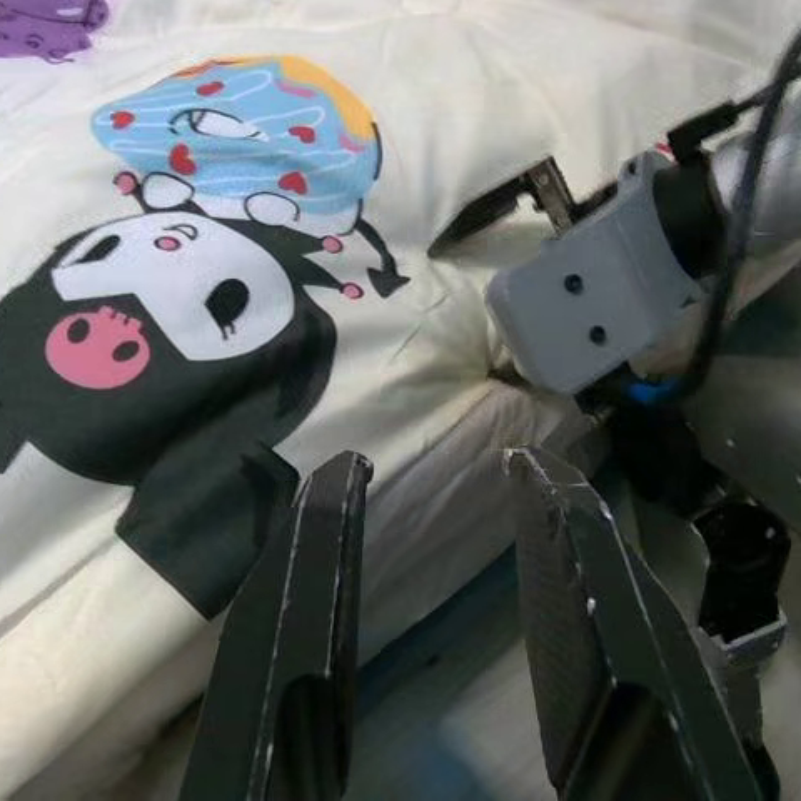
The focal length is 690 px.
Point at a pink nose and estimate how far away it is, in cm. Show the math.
Pixel: (97, 349)
Opposite edges: (48, 361), (144, 339)
Size in the image = √((144 - 48)² + (361 - 339)²) = 98 px
Real size ≈ 3.5 cm
Distance = focal length × real size / size in the image = 690 × 3.5 / 98 = 24.6 cm
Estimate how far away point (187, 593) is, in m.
0.231
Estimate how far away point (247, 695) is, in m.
0.065
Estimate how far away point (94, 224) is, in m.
0.289
